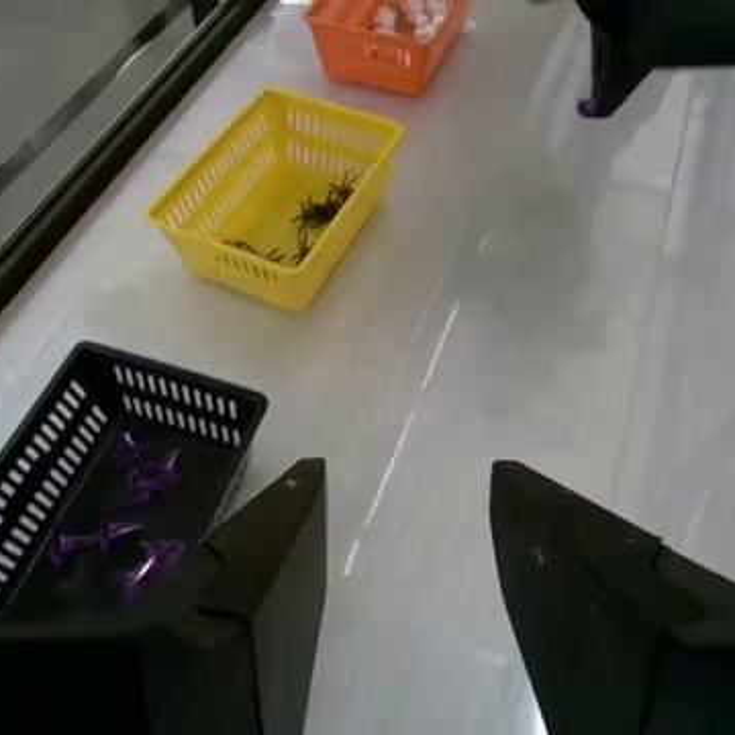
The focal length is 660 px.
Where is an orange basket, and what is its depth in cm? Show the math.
Location: (388, 62)
Edges: (317, 47), (448, 47)
Span in the image = 448 - 317 = 131 px
Actual span ≈ 10.8 cm
Depth = focal length * actual span / span in the image = 660 * 10.8 / 131 = 54.4 cm
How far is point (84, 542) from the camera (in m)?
0.343
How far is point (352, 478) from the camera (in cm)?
36.5
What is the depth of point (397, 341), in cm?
41.5
